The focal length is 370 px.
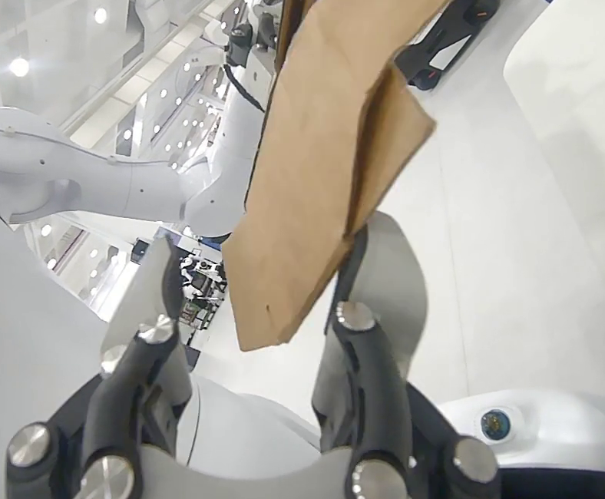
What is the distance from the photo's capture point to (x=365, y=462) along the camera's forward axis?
6.2 cm

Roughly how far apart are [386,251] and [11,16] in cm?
575.6

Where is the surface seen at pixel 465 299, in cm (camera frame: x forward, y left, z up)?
(130.6, -53.7, -16.6)

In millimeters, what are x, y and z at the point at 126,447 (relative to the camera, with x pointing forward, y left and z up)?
(60, 30, -35)

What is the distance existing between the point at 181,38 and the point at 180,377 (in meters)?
7.493

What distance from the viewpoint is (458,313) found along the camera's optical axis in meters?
1.301

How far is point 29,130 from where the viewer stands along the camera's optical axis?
1.308 feet

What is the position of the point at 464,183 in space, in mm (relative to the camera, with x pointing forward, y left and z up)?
(1605, -659, 263)

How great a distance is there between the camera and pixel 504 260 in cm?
125.7

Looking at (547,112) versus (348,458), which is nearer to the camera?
(348,458)

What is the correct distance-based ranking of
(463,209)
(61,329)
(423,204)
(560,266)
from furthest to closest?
(423,204) → (463,209) → (560,266) → (61,329)

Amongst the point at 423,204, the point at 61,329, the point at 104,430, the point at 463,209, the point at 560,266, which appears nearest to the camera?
the point at 104,430

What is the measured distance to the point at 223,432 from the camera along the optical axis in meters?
0.366

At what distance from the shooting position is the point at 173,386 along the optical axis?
8.3cm

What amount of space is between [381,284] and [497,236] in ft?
4.560

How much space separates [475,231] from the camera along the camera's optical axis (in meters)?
1.421

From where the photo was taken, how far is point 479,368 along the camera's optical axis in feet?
3.744

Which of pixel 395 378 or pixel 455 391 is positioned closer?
pixel 395 378

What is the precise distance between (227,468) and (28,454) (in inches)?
12.98

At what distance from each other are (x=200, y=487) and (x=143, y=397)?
2.3cm

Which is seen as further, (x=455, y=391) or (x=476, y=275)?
(x=476, y=275)

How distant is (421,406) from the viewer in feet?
0.269

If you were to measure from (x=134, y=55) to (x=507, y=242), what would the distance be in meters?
6.554
